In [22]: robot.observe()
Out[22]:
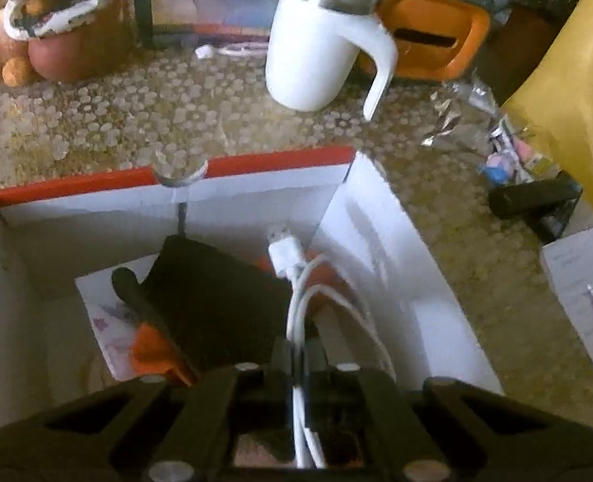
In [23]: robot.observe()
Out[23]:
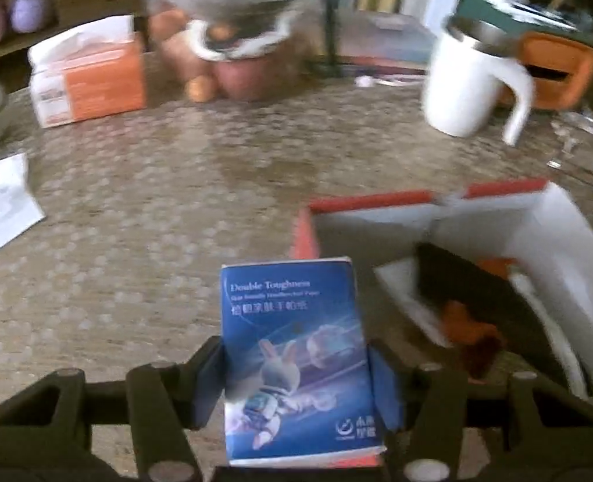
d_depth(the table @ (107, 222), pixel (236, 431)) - 9.4 inches
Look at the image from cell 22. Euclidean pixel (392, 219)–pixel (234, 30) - 13.9 inches
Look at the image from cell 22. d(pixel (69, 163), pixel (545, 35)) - 111.9 inches
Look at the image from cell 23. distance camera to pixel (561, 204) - 10.8 inches
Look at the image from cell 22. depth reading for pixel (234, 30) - 18.2 inches
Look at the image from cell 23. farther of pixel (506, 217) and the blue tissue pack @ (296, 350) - pixel (506, 217)
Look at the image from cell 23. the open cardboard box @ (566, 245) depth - 10.7 inches
